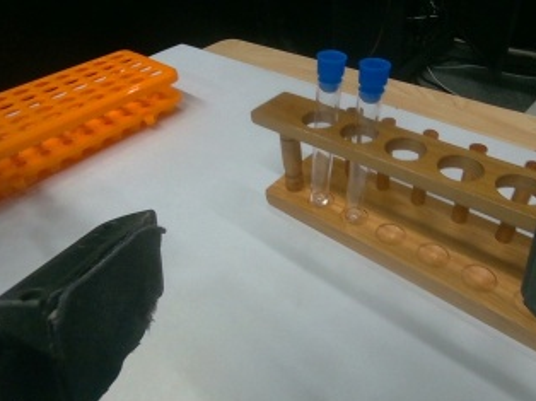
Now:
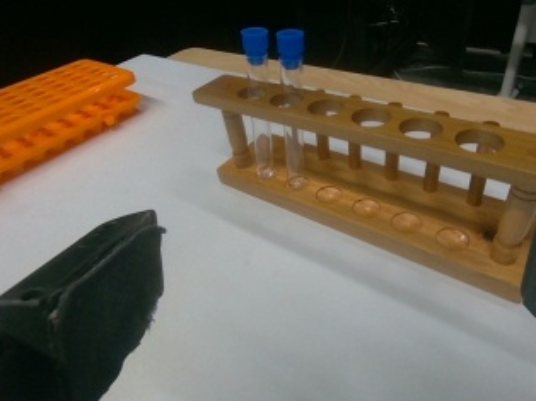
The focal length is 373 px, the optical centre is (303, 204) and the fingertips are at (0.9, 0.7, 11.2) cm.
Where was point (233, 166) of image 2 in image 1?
[283, 188]
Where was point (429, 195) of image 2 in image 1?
[503, 246]
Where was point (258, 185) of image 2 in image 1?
[311, 213]
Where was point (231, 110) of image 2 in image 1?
[293, 137]
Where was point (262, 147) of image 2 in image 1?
[319, 170]
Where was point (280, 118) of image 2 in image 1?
[353, 155]
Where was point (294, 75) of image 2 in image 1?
[373, 109]
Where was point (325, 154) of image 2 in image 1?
[384, 184]
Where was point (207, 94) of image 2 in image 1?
[266, 115]
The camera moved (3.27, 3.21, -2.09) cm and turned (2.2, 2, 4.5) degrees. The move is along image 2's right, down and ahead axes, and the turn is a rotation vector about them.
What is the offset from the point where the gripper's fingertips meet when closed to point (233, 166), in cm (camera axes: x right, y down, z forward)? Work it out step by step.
Same point in image 1: (283, 188)
Lens distortion: small
Without the rotation = (283, 188) rotated by (-2.2, -2, -4.5) degrees = (269, 204)
Disparity in y = 204 - 166 = 38 px
Pixels from centre = 204 - 204 = 0 px
Depth = (focal length * move down - pixels from centre * move ahead) / disparity = (373 * 3.21 - 0 * (-2.09)) / 38 = (1197.33 - 0) / 38 = 1197.33 / 38 = 31.5 cm
Right of the camera = (x - centre x) * depth / focal length = (233 - 303) * 31.5 / 373 = -5.9 cm
Down from the camera = (y - centre y) * depth / focal length = (166 - 204) * 31.5 / 373 = -3.2 cm
Offset = (right, down, depth) - fingertips = (-5.9, -3.2, 31.5) - (0.9, 0.7, 11.2) = (-6.8, -3.9, 20.3) cm
Between the fingers? no
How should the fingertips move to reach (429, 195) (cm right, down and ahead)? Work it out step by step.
Same point in image 1: (503, 246)
Lens distortion: small
Without the rotation = (503, 246) rotated by (-2.2, -2, -4.5) degrees = (491, 245)
Disparity in x = 491 - 429 = 62 px
Pixels from centre = 491 - 303 = 188 px
Depth = (focal length * move right - pixels from centre * move ahead) / disparity = (373 * 3.27 - 188 * (-2.09)) / 62 = (1219.71 - (-392.92)) / 62 = 1612.63 / 62 = 26.0 cm
Right of the camera = (x - centre x) * depth / focal length = (429 - 303) * 26.0 / 373 = 8.8 cm
Down from the camera = (y - centre y) * depth / focal length = (195 - 204) * 26.0 / 373 = -0.6 cm
Offset = (right, down, depth) - fingertips = (8.8, -0.6, 26.0) - (0.9, 0.7, 11.2) = (7.9, -1.3, 14.8) cm
Between the fingers? no
